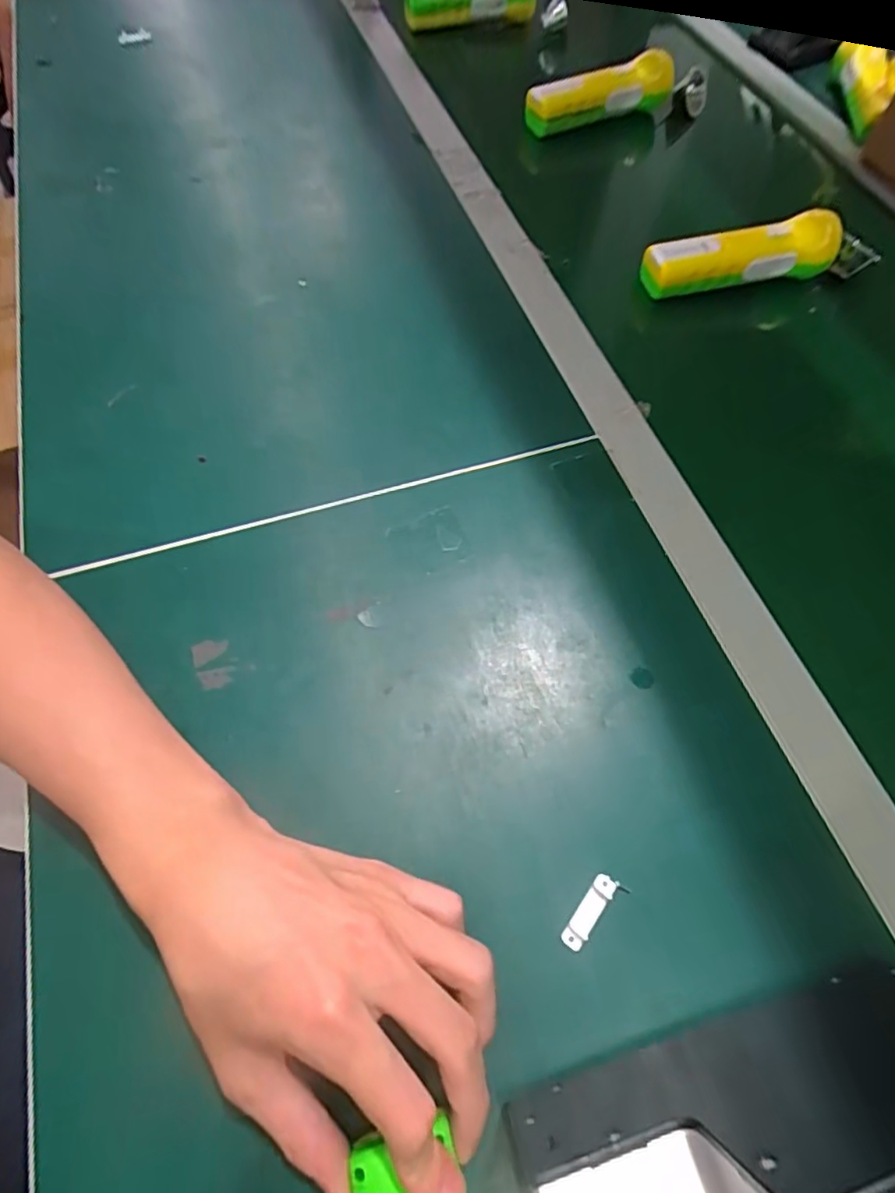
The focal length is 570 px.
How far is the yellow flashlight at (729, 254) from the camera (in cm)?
50.1
